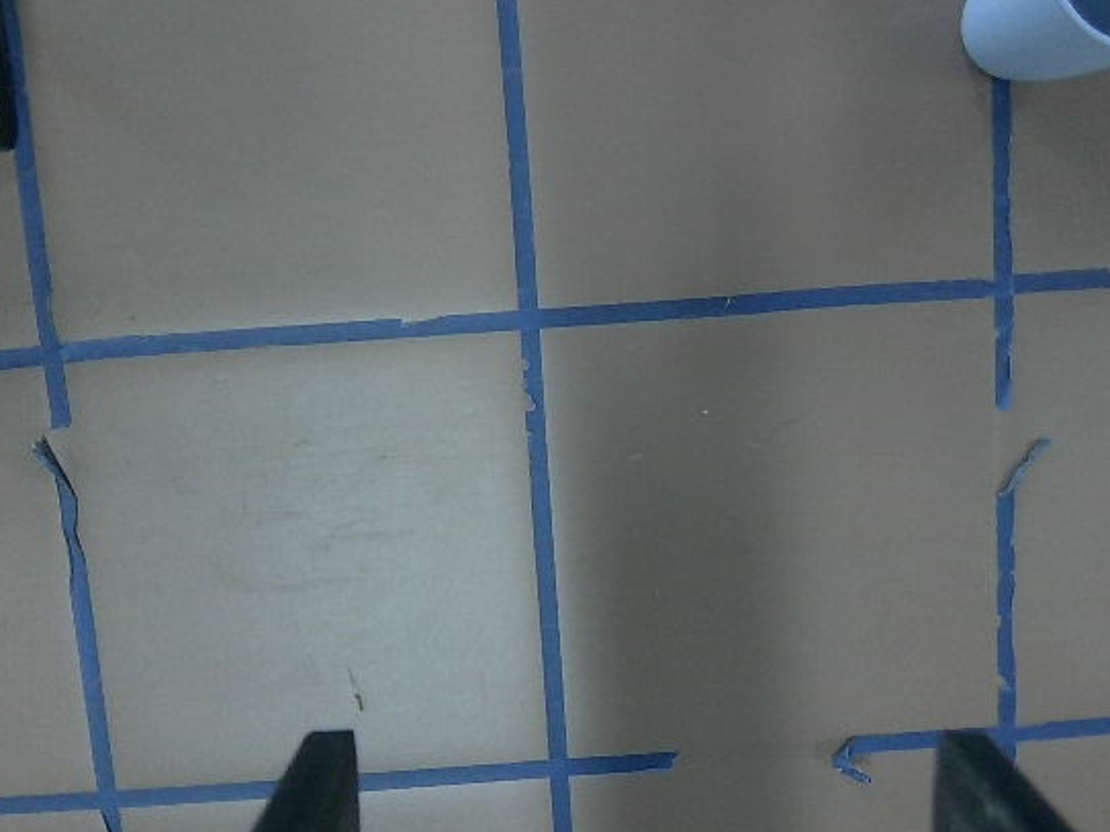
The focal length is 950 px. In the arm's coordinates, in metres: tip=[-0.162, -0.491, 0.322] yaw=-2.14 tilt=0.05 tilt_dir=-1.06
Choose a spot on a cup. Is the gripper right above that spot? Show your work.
Cup: at (1053, 11)
Where the gripper would land: (580, 481)
Offset right in the picture ≈ 0.186 m
Offset up in the picture ≈ 0.197 m
Picture right, in the arm's axes = (cos(yaw), sin(yaw)) = (cos(-2.14), sin(-2.14)) = (-0.539, -0.842)
Picture up, in the arm's axes = (-sin(yaw), cos(yaw)) = (0.842, -0.539)
Move = offset right × picture right + offset up × picture up = 0.186 × (-0.539, -0.842) + 0.197 × (0.842, -0.539) = (0.066, -0.263) m
New position = tip + move = (-0.162, -0.491) + (0.066, -0.263) = (-0.096, -0.754) m
Length of the move = √(0.066² + (-0.263)²) = 0.271 m
Lined up (within 0.02 m)? 0.271 ≥ 0.02, so no
